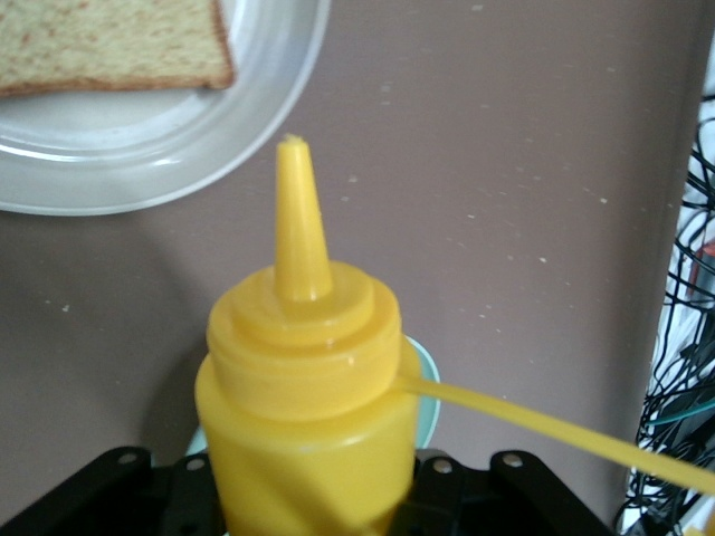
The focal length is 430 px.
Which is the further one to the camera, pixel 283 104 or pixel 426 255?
pixel 426 255

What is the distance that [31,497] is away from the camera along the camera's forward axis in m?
0.23

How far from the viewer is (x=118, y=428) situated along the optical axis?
23.8cm

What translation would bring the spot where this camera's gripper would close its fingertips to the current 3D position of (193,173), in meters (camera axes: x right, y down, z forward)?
(-0.062, -0.102, 0.024)

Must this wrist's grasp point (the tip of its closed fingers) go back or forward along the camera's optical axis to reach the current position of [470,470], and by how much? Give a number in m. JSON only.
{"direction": "back", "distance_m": 0.054}

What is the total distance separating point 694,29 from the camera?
379 mm

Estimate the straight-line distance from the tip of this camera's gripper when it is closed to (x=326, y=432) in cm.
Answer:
9.3

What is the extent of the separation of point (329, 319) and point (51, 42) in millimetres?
153

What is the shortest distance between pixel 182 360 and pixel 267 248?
7.9cm

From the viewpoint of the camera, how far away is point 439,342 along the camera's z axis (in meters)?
0.36

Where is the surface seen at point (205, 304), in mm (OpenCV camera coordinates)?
(-85, 19, 238)

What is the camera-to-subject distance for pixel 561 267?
41.2 centimetres

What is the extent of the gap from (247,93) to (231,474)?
16.5cm

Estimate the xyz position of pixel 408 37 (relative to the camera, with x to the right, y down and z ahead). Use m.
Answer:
(0.027, -0.130, 0.240)

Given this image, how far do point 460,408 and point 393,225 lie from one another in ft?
0.72

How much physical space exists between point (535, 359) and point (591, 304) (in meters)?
0.09

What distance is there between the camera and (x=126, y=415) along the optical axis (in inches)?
9.35

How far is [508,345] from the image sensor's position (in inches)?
16.38

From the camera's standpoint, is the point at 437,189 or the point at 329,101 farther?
the point at 437,189

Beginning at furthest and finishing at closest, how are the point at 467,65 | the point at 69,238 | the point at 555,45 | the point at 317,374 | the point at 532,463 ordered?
the point at 555,45
the point at 467,65
the point at 69,238
the point at 532,463
the point at 317,374

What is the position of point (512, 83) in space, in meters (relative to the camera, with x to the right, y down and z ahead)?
(0.103, -0.127, 0.292)

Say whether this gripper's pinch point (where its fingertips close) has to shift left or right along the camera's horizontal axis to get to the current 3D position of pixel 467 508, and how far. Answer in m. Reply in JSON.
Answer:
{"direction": "right", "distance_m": 0.035}

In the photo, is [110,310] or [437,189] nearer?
[110,310]

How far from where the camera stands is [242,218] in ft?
0.76

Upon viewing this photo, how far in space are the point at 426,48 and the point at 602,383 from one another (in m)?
0.52

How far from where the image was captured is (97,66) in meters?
0.16

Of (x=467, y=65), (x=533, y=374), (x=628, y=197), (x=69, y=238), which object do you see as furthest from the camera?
(x=533, y=374)
